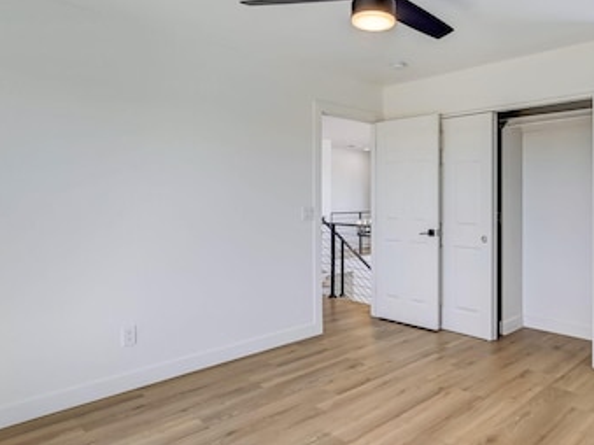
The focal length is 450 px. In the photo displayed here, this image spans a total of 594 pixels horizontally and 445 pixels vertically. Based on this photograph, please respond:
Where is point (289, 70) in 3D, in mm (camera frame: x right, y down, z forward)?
(-24, -1365, 4101)

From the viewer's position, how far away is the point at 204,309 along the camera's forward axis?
12.4ft

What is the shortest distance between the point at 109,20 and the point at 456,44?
247 cm

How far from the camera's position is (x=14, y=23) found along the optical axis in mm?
3023

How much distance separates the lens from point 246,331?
3991 mm

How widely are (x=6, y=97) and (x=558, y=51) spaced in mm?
3796

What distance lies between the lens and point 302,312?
430 cm

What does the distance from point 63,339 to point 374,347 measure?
7.41ft

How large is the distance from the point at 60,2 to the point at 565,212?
4.23 meters

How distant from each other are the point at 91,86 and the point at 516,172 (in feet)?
11.9

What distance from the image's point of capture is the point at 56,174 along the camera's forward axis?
3172mm

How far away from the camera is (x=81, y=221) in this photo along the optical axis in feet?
10.7

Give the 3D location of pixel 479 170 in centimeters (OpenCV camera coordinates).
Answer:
(171, -49, 397)

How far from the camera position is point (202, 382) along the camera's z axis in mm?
3511

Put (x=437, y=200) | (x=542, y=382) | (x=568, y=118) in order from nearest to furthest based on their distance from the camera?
1. (x=542, y=382)
2. (x=568, y=118)
3. (x=437, y=200)

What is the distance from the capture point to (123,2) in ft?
10.1

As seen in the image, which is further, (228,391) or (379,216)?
(379,216)

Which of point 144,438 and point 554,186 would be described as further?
point 554,186

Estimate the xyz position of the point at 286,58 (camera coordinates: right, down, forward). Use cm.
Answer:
(-5, -142, 396)

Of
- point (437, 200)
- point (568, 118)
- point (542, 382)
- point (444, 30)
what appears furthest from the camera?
point (437, 200)

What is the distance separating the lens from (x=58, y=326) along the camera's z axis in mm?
3221

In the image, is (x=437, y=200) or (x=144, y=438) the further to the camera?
(x=437, y=200)

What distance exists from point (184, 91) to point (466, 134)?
2.46 metres
